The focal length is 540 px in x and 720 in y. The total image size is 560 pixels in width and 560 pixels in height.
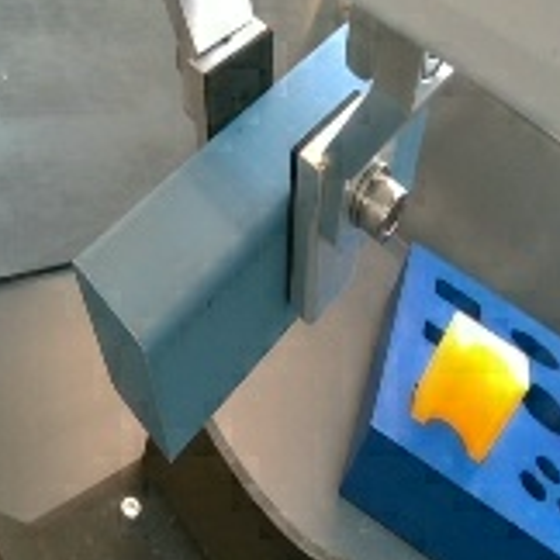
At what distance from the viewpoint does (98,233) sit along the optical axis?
1.344 ft

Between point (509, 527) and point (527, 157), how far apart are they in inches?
13.80

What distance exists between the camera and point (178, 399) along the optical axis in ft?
0.415

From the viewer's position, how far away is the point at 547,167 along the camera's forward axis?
1.858ft

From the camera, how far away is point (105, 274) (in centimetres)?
11.8

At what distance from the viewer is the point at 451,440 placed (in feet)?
1.126

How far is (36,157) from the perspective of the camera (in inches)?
15.00

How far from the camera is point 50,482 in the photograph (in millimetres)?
274

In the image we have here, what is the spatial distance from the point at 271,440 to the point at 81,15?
285 millimetres

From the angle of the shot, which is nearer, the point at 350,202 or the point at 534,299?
the point at 350,202

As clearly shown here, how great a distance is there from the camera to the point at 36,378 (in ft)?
1.032

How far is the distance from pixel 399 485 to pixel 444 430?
0.043 metres

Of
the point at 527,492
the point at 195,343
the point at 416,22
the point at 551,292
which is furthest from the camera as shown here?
the point at 551,292

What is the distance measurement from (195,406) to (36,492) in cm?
17.9

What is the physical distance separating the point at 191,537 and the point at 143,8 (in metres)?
0.343

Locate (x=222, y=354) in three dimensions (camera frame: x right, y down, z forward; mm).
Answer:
(-14, 14, 134)

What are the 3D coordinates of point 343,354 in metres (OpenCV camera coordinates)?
(0.053, 0.047, 0.452)

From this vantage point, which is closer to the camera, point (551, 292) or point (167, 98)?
point (167, 98)

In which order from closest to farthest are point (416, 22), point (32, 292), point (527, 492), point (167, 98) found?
point (416, 22), point (527, 492), point (32, 292), point (167, 98)

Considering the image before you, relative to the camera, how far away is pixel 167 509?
0.283 metres

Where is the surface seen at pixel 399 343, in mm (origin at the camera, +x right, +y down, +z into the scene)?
(86, 35, 394)

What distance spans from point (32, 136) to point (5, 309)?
0.099 meters

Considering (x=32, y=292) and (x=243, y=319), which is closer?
(x=243, y=319)
